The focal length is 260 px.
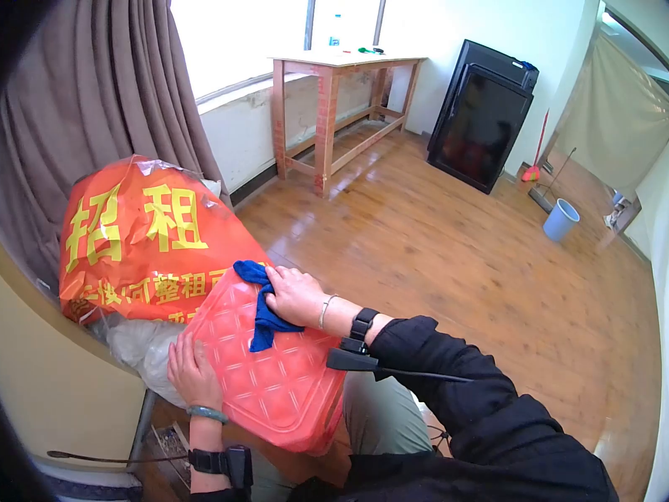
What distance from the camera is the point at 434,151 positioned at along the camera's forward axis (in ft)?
5.296

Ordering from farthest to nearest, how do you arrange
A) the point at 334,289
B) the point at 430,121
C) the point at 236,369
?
the point at 430,121, the point at 334,289, the point at 236,369

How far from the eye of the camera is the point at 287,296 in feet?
1.339

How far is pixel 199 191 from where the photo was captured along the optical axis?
62.8 cm

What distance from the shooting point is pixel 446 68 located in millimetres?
1323

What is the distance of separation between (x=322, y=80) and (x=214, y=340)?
0.938 meters

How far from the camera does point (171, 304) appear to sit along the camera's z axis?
1.788ft

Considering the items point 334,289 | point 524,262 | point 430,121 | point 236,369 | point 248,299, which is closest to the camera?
point 236,369

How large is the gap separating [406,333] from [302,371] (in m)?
0.182

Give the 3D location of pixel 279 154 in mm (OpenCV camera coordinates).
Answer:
(-287, -487, 1220)

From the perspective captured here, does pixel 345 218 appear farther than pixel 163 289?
Yes

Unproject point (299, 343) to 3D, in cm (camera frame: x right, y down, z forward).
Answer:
(-6.1, 15.3, 40.7)

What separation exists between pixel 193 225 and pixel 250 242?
0.235 m

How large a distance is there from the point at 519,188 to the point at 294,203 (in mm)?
1647

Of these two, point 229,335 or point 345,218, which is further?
point 345,218

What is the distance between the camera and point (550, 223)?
1.173 m

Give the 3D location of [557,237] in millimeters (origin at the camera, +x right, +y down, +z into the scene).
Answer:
(1439, -87, 1202)

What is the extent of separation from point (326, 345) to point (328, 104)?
35.54 inches

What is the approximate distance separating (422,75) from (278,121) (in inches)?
45.69

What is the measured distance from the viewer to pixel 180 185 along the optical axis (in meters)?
0.561

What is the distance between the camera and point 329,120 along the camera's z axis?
38.47 inches

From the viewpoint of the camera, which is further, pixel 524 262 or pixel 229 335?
pixel 524 262

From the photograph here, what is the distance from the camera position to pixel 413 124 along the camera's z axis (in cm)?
176.3
